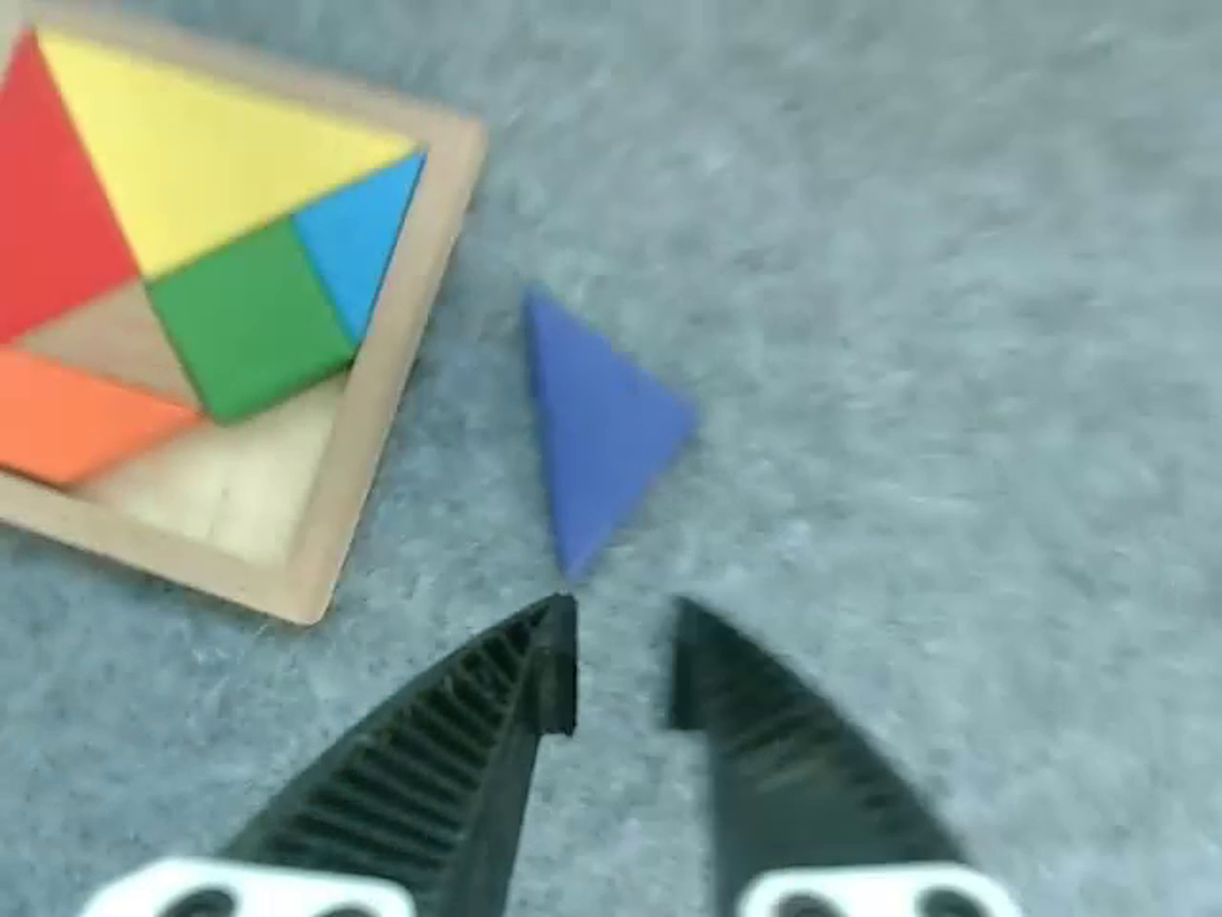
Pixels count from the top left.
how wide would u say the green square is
Approximately 3.4 cm.

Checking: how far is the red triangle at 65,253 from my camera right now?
Approximately 19.5 cm.

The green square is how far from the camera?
Approximately 19.3 cm.

